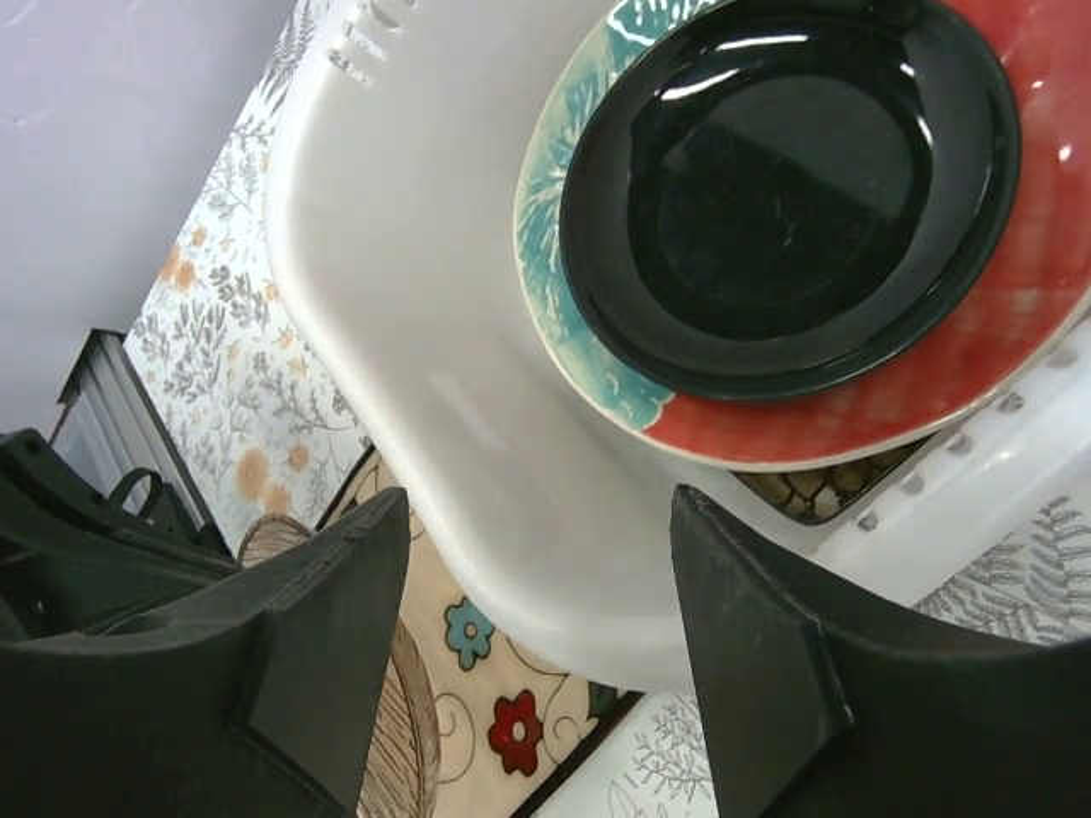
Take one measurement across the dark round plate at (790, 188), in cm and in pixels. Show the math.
Physical size ≈ 14.8 cm
Opposite edges: (563, 199), (1013, 199)
Size in pixels = 1013 − 563 = 450 px
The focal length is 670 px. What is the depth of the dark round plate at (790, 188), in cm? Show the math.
Depth = focal length × physical size ÷ size in pixels = 670 × 14.8 ÷ 450 = 22.0 cm
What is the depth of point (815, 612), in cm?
7.9
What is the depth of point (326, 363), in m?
0.250
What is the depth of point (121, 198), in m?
0.606
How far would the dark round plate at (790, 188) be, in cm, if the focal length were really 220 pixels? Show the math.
Depth = focal length × physical size ÷ size in pixels = 220 × 14.8 ÷ 450 = 7.2 cm
